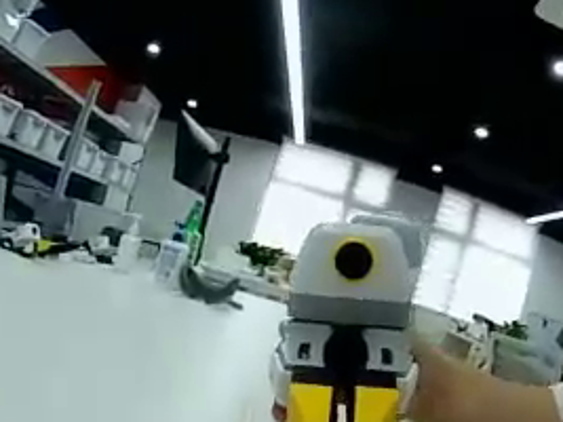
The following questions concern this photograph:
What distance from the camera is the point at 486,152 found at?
4658mm

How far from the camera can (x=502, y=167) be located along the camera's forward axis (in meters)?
4.78

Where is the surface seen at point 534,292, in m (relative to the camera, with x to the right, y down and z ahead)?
(3.527, 0.958, 5.430)

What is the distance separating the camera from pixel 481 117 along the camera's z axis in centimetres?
403.3

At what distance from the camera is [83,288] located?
88.5cm

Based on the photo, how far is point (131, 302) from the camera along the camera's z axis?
2.888 feet

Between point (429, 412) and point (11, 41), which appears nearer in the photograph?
point (429, 412)

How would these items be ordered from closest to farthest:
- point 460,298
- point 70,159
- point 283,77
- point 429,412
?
point 429,412, point 70,159, point 283,77, point 460,298

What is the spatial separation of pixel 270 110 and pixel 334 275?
5.32 metres

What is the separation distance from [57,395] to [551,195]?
5.85 meters

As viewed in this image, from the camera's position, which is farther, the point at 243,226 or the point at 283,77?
the point at 243,226

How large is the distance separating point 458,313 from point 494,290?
0.62 metres

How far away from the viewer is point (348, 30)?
3.47 meters

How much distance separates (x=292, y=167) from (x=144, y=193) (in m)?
1.92

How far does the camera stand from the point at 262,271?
369.7 cm

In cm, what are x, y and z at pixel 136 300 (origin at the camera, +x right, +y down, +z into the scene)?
(-31.6, 18.4, 91.4)

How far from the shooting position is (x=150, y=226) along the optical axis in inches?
204.90

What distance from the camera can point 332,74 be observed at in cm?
425.3

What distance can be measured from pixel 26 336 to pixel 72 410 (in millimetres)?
189

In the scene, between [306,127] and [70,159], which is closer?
[70,159]

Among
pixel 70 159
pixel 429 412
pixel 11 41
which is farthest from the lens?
pixel 70 159

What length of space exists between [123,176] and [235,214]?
5.828 feet

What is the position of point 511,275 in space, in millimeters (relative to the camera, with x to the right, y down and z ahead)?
(3141, 742, 5489)
